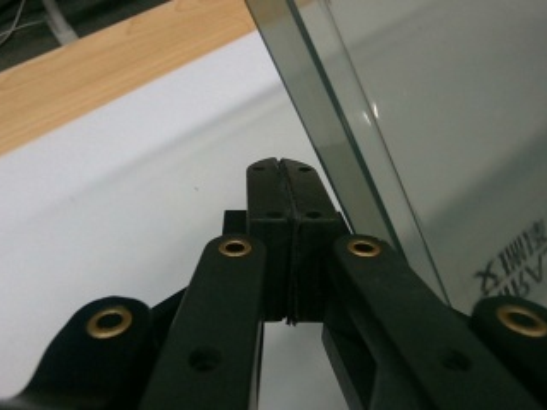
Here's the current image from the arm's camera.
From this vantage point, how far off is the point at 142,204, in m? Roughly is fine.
0.16 m
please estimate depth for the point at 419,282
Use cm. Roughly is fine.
7 cm
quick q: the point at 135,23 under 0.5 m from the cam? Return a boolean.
true
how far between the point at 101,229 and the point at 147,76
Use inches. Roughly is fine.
5 in
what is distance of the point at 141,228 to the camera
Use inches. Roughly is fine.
6 in
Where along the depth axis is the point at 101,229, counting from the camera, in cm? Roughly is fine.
15 cm
